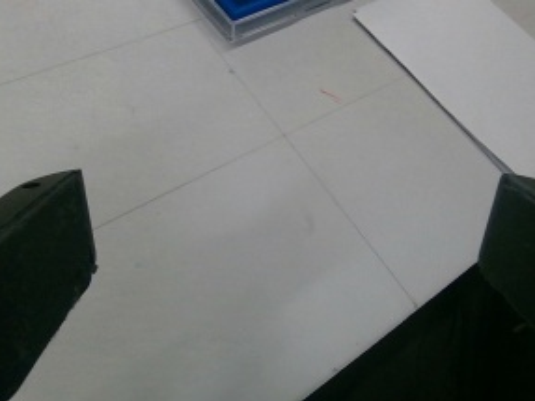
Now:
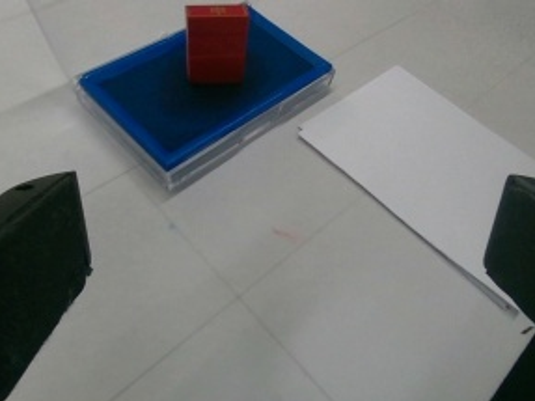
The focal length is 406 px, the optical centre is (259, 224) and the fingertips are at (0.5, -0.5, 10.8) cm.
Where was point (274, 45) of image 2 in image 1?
out of view
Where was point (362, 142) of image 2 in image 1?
[411, 31]
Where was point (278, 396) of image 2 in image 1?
[309, 213]
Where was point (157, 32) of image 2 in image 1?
out of view
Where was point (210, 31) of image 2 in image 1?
out of view
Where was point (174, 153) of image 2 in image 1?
[241, 5]
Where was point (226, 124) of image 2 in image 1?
out of view
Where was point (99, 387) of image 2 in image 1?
[160, 179]
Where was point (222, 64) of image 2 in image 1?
out of view
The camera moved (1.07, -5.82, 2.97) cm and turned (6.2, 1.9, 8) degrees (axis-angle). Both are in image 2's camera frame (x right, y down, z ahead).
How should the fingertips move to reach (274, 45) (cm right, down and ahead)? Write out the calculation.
Same point in image 1: out of view, so can't triangulate
Depth by eye ≈ 26.6 cm
Right of the camera = (x − centre x) × depth / focal length = (274 − 259) × 26.6 / 406 = 1.0 cm
Down from the camera = (y − centre y) × depth / focal length = (45 − 224) × 26.6 / 406 = -11.7 cm
Offset = (right, down, depth) − fingertips = (1.0, -11.7, 26.6) − (0.5, -0.5, 10.8) = (0.5, -11.2, 15.8) cm
Is that point where the fingertips would close? no
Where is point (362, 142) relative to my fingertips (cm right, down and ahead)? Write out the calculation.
Same point in image 1: (411, 31)
Lens distortion: small
With the camera's turn undone = (411, 31) rotated by (-6.2, -1.9, -8) degrees = (366, 67)
Parallax in y = 67 − 142 = -75 px
Pixels from centre = 67 − 224 = -157 px
Depth = (focal length × move down − pixels from centre × move ahead) / parallax = (406 × (-5.82) − (-157) × 2.97) / (-75) = (-2362.92 − (-466.29)) / (-75) = -1896.63 / (-75) = 25.3 cm
Right of the camera = (x − centre x) × depth / focal length = (362 − 259) × 25.3 / 406 = 6.4 cm
Down from the camera = (y − centre y) × depth / focal length = (142 − 224) × 25.3 / 406 = -5.1 cm
Offset = (right, down, depth) − fingertips = (6.4, -5.1, 25.3) − (0.5, -0.5, 10.8) = (5.9, -4.6, 14.5) cm
Is that point where the fingertips would close? no
